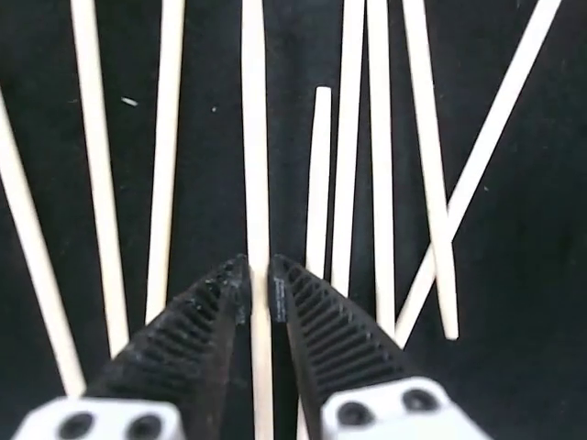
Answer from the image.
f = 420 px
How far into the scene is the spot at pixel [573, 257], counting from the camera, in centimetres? Approx. 15.0 centimetres
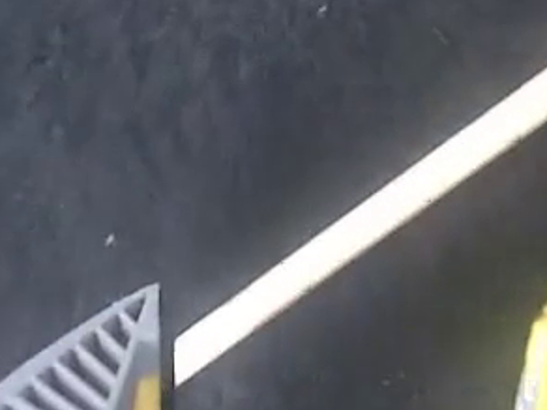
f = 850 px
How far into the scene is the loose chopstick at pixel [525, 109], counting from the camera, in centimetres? Approx. 13.2 centimetres
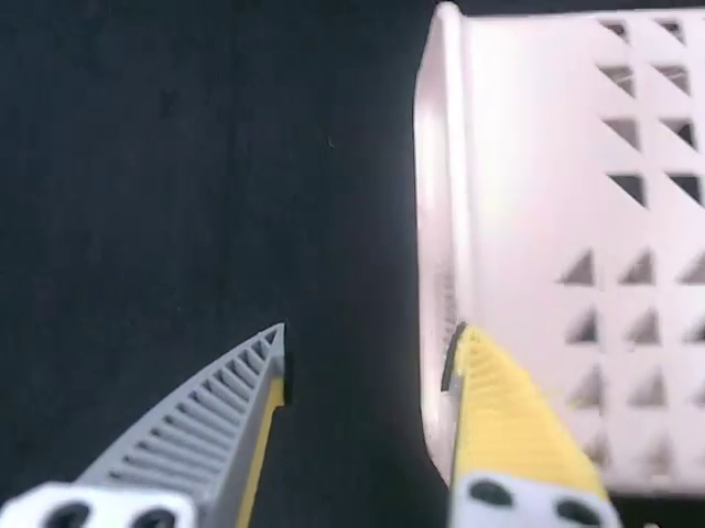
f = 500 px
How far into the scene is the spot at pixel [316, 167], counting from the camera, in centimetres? Approx. 21.4 centimetres
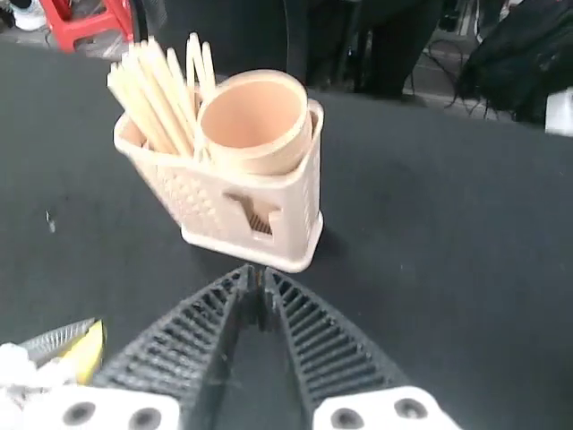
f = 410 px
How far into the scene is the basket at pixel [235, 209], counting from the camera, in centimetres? Approx. 31.7 centimetres
